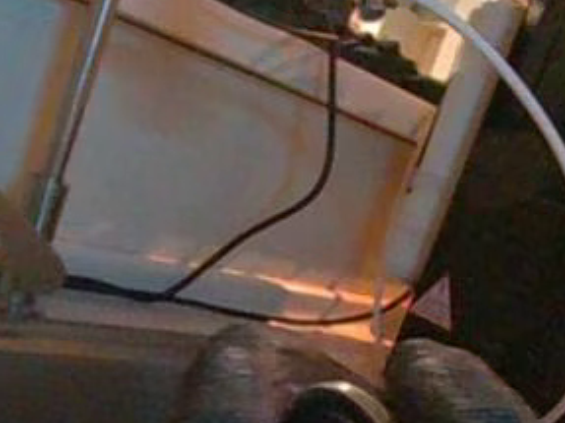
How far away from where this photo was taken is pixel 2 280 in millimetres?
497

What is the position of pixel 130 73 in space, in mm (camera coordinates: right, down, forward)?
(-102, -92, 556)

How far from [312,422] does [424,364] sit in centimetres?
1.4

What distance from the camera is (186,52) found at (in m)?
0.57

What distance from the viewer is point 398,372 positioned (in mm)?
91

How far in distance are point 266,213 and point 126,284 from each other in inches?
5.45

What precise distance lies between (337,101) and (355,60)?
0.04m

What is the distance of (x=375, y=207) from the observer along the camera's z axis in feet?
2.48

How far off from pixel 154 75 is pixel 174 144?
5.6 cm

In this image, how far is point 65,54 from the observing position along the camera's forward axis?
1.697ft

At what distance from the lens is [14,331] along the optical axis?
18.84 inches

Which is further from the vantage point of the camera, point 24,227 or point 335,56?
point 335,56

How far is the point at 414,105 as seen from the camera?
0.71 m

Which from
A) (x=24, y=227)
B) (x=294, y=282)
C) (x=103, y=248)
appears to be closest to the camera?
(x=24, y=227)

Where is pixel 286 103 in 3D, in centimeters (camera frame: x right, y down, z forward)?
(0.4, -8.4, 64.6)

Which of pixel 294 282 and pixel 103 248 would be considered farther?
pixel 294 282

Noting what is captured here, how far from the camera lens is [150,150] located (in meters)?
0.59

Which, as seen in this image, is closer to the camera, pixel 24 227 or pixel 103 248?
pixel 24 227

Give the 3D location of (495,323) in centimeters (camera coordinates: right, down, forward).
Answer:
(15.8, 8.4, 58.5)

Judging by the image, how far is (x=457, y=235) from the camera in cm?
63.0

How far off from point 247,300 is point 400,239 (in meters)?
0.14

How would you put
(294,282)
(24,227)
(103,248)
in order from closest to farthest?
(24,227), (103,248), (294,282)

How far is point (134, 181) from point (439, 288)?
24.8 centimetres
